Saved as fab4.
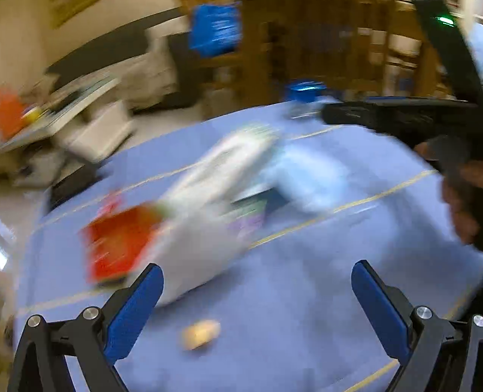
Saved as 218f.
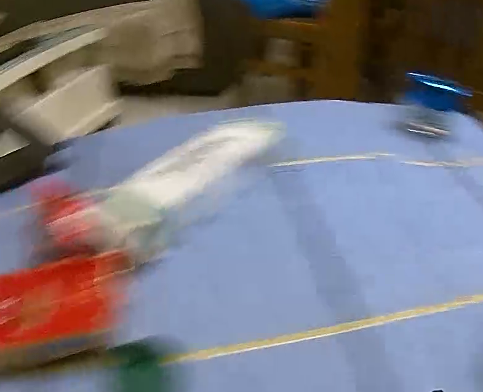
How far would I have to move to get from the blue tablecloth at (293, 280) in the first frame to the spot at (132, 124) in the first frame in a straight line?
The distance is about 63.1 inches.
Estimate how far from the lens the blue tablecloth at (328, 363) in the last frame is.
It's about 6.3 inches away.
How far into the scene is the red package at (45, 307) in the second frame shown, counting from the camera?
Roughly 7.0 inches.
